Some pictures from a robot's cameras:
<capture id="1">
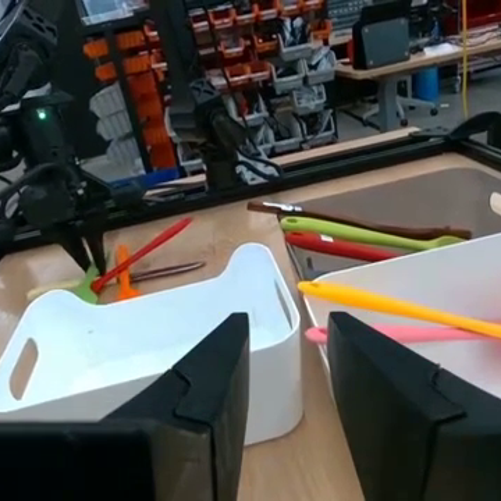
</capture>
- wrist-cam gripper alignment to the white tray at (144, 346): 9.7cm left, 15.8cm down
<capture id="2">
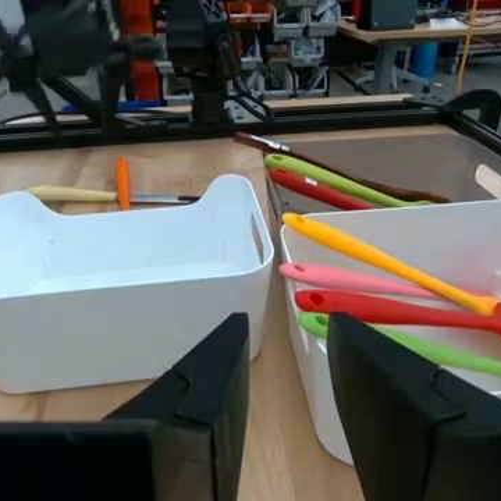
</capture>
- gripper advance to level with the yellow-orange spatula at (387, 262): 17.1cm
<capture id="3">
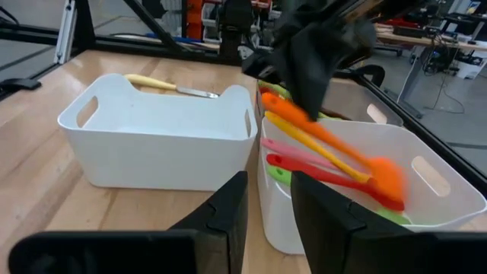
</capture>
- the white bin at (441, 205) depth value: 25.2cm
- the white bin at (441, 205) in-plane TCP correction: 19.3cm right, 9.8cm down
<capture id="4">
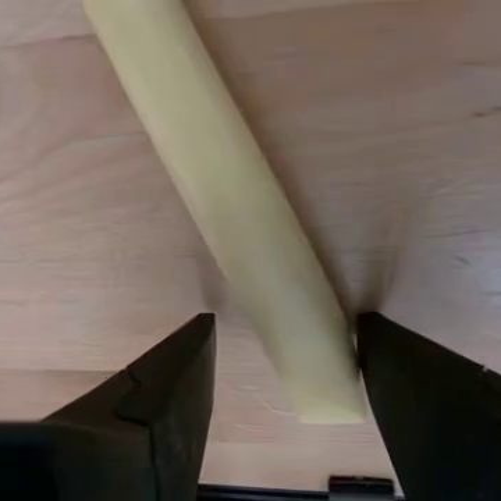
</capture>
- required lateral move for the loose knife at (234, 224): left
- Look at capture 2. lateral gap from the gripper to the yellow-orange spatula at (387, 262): 8.1cm right
